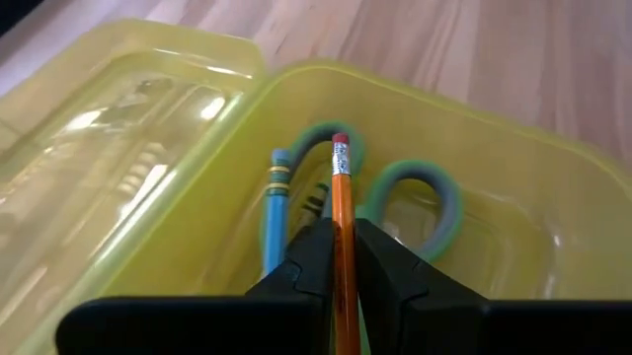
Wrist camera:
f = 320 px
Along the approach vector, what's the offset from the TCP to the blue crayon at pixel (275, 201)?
16 mm.

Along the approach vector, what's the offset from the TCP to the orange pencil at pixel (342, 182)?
8 mm.

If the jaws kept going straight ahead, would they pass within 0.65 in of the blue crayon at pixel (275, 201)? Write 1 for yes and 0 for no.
0

